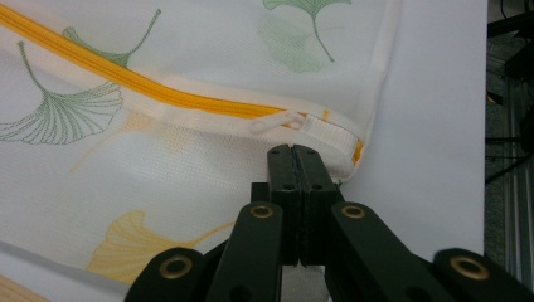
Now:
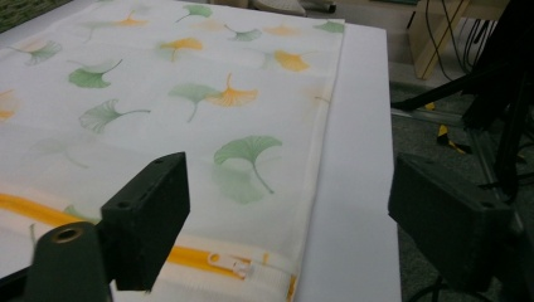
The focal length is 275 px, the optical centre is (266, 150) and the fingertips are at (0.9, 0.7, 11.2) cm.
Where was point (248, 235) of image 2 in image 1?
[304, 92]
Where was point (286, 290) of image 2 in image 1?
[352, 150]
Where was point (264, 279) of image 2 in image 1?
[324, 133]
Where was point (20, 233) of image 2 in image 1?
[7, 51]
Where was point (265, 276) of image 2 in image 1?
[325, 130]
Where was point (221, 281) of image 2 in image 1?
[268, 129]
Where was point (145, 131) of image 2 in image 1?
out of view
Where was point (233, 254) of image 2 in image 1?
[285, 107]
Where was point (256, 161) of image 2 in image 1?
[317, 17]
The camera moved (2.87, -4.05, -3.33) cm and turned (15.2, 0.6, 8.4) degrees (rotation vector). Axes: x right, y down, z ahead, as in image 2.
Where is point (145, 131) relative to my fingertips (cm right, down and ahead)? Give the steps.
Match in image 1: out of view, so can't triangulate
Estimated depth ≈ 25.2 cm
Right of the camera = (x - centre x) * depth / focal length = (145 - 266) * 25.2 / 275 = -11.1 cm
Down from the camera = (y - centre y) * depth / focal length = (131 - 150) * 25.2 / 275 = -1.7 cm
Offset = (right, down, depth) - fingertips = (-11.1, -1.7, 25.2) - (0.9, 0.7, 11.2) = (-12.0, -2.4, 14.0) cm
Would the fingertips close on that exact spot? no
